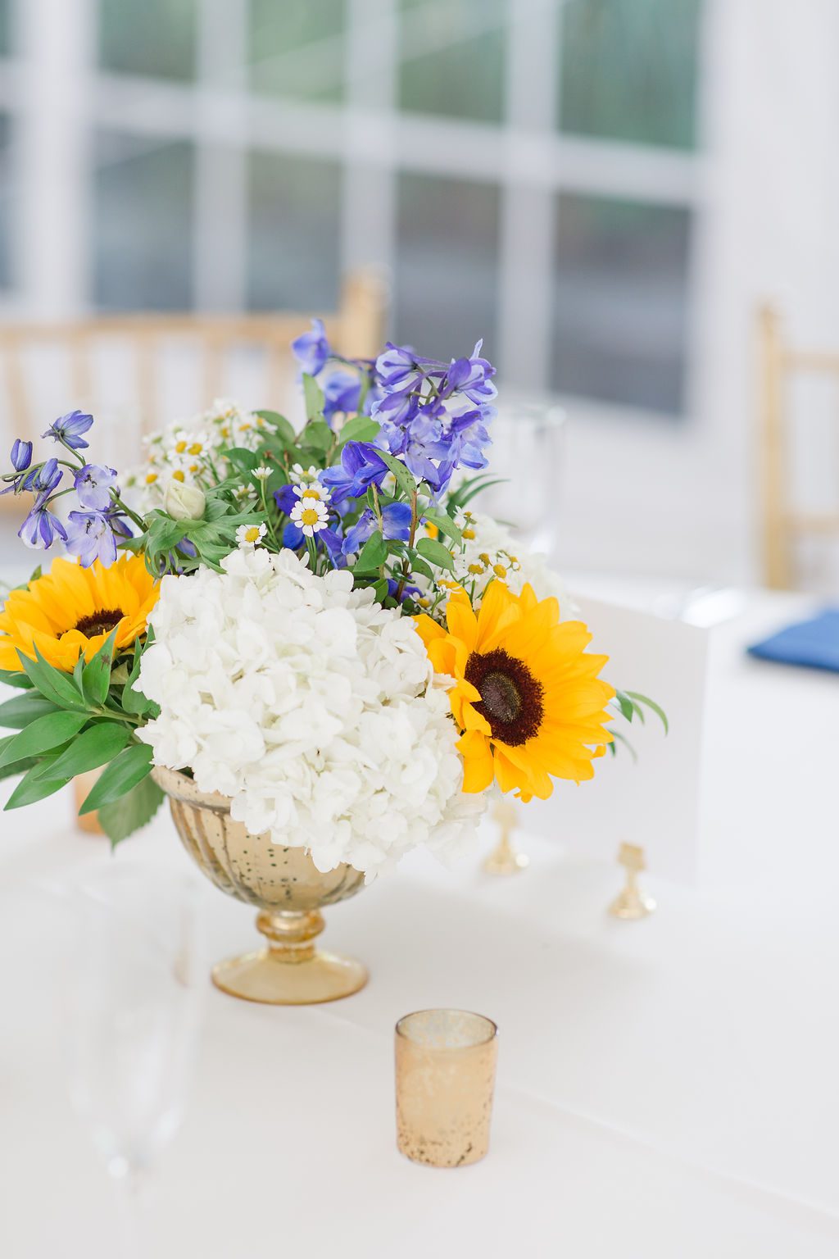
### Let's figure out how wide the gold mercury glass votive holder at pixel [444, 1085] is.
1.7 in

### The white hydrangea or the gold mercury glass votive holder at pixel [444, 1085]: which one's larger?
the white hydrangea

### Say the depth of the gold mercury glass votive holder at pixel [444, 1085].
36.8 in

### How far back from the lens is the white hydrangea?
35.8 in

